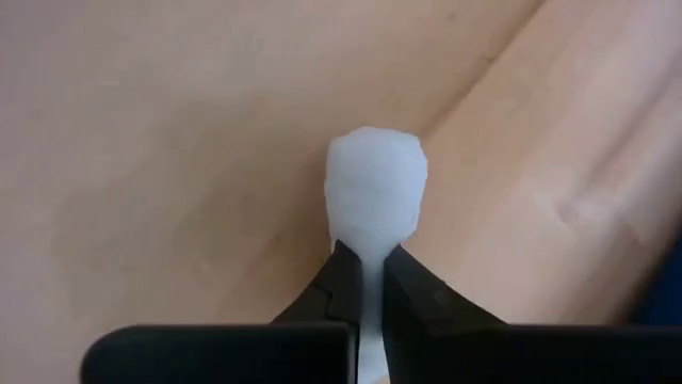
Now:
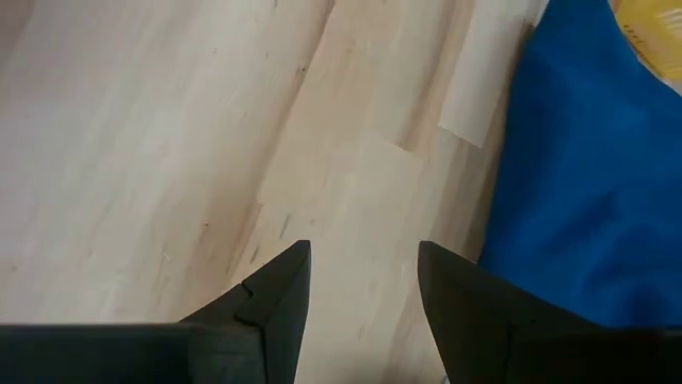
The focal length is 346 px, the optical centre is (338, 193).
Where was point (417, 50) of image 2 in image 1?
[631, 89]
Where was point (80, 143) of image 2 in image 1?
[137, 45]
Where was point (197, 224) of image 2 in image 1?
[266, 233]
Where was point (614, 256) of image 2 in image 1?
out of view
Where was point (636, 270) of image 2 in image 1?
out of view
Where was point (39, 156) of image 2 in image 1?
[64, 41]
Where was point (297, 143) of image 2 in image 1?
[442, 162]
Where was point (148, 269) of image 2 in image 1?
[172, 277]
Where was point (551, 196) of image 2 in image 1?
out of view
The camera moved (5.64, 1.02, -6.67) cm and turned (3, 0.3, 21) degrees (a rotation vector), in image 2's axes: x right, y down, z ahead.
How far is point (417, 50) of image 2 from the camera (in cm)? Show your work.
In image 1: (631, 89)
Lens distortion: small
Without the rotation = (631, 89) rotated by (-3, -0.3, -21) degrees = (570, 14)
Disparity in x = 570 - 417 = 153 px
Pixels from centre = 570 - 338 = 232 px
Depth = (focal length * move right - pixels from centre * move ahead) / disparity = (346 * 5.64 - 232 * (-6.67)) / 153 = (1951.44 - (-1547.44)) / 153 = 3498.88 / 153 = 22.9 cm
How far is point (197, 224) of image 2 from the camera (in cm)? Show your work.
In image 1: (266, 233)
Lens distortion: small
Without the rotation = (266, 233) rotated by (-3, -0.3, -21) degrees = (286, 275)
Disparity in x = 286 - 197 = 89 px
Pixels from centre = 286 - 338 = -52 px
Depth = (focal length * move right - pixels from centre * move ahead) / disparity = (346 * 5.64 - (-52) * (-6.67)) / 89 = (1951.44 - 346.84) / 89 = 1604.6 / 89 = 18.0 cm
